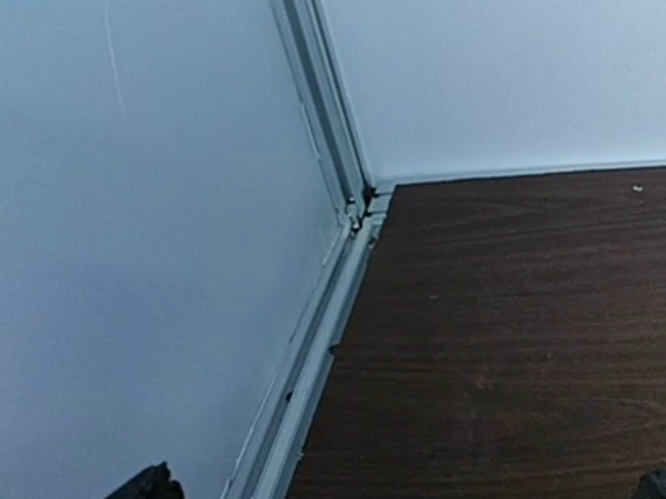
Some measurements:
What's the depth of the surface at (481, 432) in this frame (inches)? Around 10.2 in
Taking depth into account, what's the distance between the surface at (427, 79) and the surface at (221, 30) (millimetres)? Around 184 mm
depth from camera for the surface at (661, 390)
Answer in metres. Around 0.238 m
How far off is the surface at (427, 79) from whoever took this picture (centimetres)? Around 44.2 cm
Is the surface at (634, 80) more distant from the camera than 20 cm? Yes
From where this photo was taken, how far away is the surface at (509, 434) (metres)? Around 0.251 m
